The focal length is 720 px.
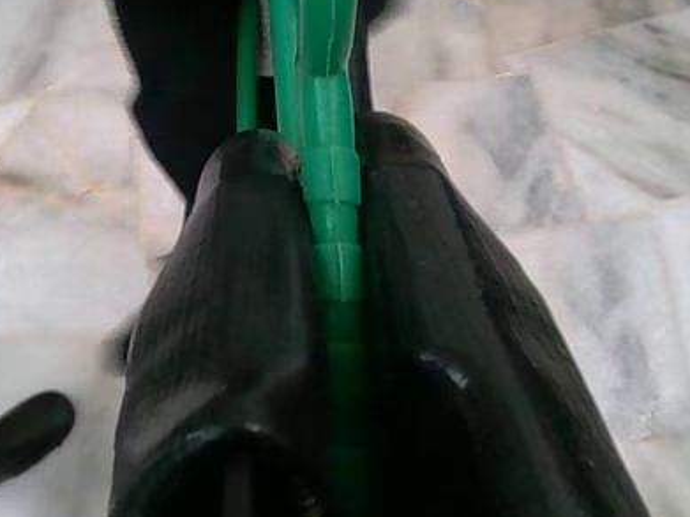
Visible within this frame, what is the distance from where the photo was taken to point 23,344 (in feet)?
2.851

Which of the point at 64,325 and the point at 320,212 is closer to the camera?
the point at 320,212

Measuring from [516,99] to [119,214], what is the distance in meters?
0.604

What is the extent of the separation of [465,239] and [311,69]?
0.091 ft

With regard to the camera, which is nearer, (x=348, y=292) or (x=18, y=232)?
(x=348, y=292)

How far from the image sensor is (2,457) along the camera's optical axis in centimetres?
76.1

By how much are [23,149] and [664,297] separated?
896 millimetres

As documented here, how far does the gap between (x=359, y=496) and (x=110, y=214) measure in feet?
3.118

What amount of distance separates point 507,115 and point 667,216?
0.254m

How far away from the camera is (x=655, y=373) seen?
91.4 cm

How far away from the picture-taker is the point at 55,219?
948 mm

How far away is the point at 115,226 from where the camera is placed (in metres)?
0.949

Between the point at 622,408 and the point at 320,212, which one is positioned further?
the point at 622,408

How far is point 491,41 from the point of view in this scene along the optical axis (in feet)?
3.703

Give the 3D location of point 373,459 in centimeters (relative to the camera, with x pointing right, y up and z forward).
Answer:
(0.2, -1.8, 6.7)

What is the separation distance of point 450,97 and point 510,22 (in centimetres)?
19.2

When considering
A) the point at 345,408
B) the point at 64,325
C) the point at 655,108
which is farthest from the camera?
the point at 655,108

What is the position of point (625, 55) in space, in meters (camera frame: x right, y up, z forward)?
(0.432, 0.315, 1.127)

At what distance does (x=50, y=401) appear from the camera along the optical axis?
2.687 ft

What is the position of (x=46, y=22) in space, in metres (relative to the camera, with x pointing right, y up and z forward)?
(-0.492, 0.390, 1.110)

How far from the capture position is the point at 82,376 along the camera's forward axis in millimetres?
856

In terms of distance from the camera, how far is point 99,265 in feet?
3.023

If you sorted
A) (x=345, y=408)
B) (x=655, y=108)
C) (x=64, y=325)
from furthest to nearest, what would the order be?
(x=655, y=108), (x=64, y=325), (x=345, y=408)
